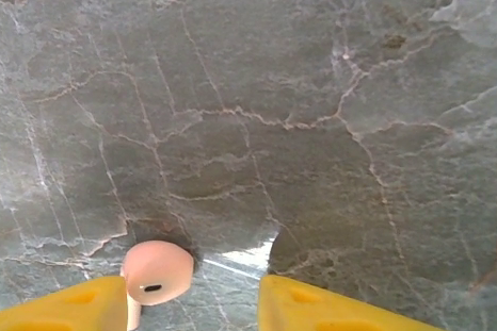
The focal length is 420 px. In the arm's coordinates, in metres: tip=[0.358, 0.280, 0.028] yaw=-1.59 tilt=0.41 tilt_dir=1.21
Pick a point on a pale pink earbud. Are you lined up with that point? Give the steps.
Pale pink earbud: pixel (157, 274)
Going straight down, the gripper lands at: (206, 270)
Offset right in the picture ≈ -0.009 m
Offset up in the picture ≈ 0.003 m
Picture right, in the arm's axes = (cos(yaw), sin(yaw)) = (cos(-1.59), sin(-1.59)) = (-0.019, -1.000)
Picture up, in the arm's axes = (-sin(yaw), cos(yaw)) = (1.000, -0.019)
Move = offset right · picture right + offset up · picture up = -0.009 · (-0.019, -1.000) + 0.003 · (1.000, -0.019) = (0.003, 0.009) m
New position = tip + move = (0.358, 0.280) + (0.003, 0.009) = (0.361, 0.289) m
Distance to move = √(0.003² + 0.009²) = 0.009 m
Lined up (within 0.02 m)? 0.009 < 0.02, so yes
